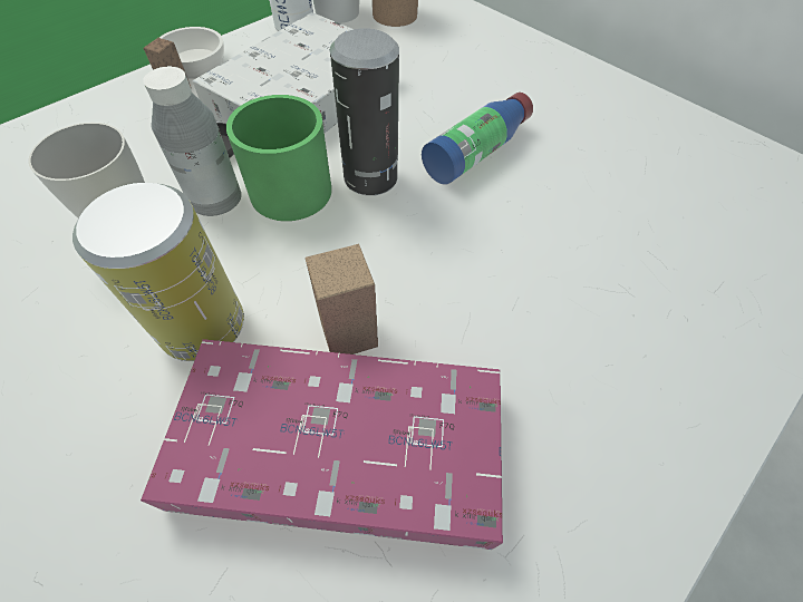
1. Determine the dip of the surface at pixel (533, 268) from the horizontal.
0 degrees
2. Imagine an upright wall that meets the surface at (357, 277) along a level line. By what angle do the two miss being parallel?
90 degrees
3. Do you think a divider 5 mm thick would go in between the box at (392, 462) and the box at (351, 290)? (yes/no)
yes
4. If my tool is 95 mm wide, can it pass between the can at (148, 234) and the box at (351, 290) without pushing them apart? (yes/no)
no
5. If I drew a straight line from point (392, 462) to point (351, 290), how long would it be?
106 mm
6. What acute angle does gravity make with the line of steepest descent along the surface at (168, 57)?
0 degrees
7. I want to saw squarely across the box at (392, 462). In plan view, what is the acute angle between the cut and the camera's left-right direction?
86 degrees
